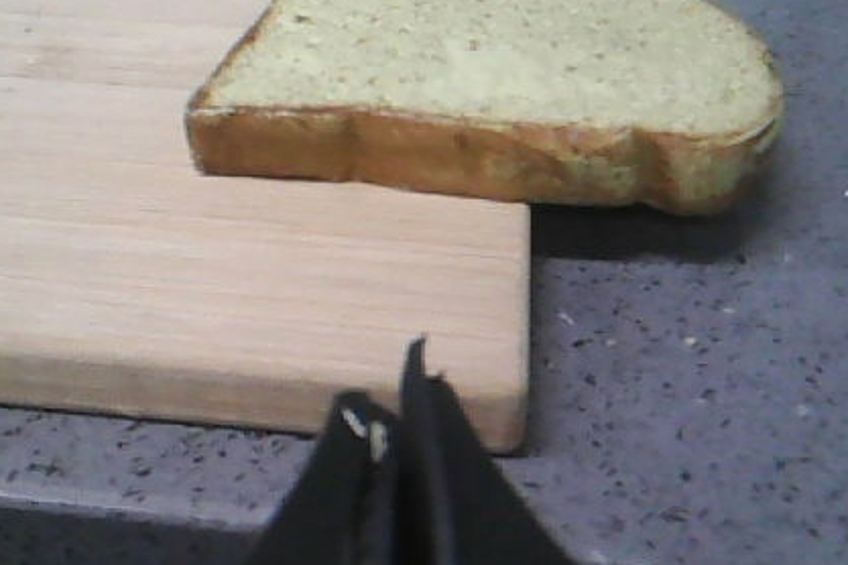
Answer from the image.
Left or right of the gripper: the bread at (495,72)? right
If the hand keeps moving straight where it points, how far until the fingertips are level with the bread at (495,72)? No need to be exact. approximately 0.15 meters
